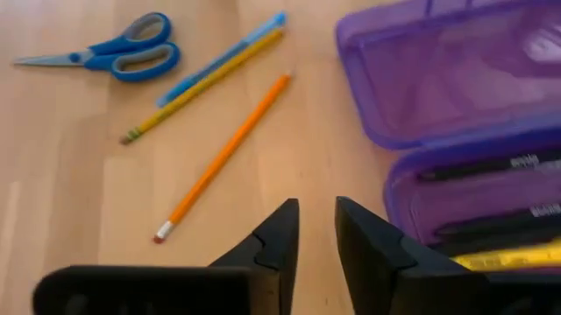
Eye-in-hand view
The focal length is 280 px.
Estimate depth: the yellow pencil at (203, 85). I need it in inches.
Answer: 10.5 in.
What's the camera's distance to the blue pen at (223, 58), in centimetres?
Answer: 27.1 cm.
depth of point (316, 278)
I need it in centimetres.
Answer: 20.8 cm.
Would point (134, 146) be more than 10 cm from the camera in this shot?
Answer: Yes.
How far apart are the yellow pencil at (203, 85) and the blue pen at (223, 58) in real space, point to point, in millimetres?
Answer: 33 mm.
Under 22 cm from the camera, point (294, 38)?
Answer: No.
